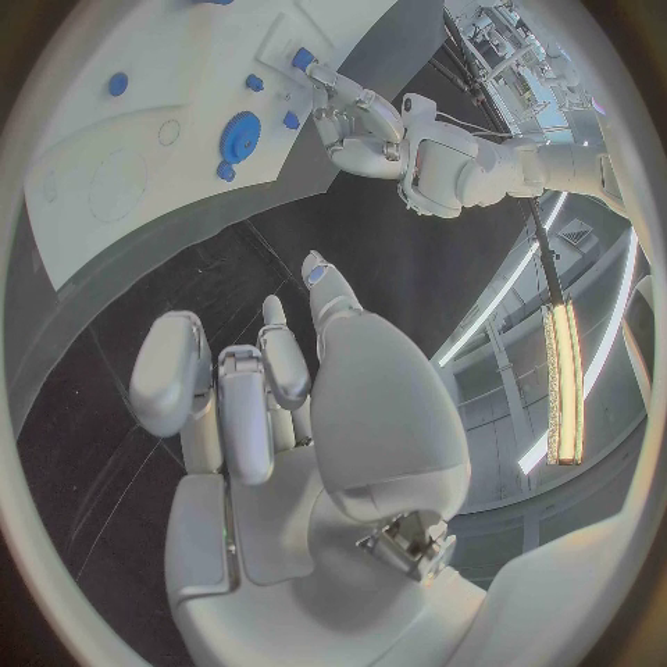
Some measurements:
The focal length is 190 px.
Can you tell if the surface at (218, 159) is closer to the camera than the surface at (378, 249)? Return JSON.
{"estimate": true}

what is distance of the gear at (238, 136) to the camera
In cm, please. Return JSON.
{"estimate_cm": 16.4}

Find the real distance, not the image one, between the gear at (238, 136) and the surface at (349, 221). In cm, please. Return JSON.
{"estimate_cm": 80.1}

Tell me the distance from the viewpoint to the surface at (359, 218). In cm, please. Return JSON.
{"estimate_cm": 87.8}

Where along the depth axis is the surface at (191, 174), counting from the camera, in cm? Return JSON.
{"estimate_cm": 15.9}

Which object lies further away from the lens, the surface at (427, 296) or the surface at (349, 221)? Return JSON.
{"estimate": "surface at (427, 296)"}

what depth is the surface at (395, 275) at
In cm, please. Return JSON.
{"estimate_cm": 98.8}

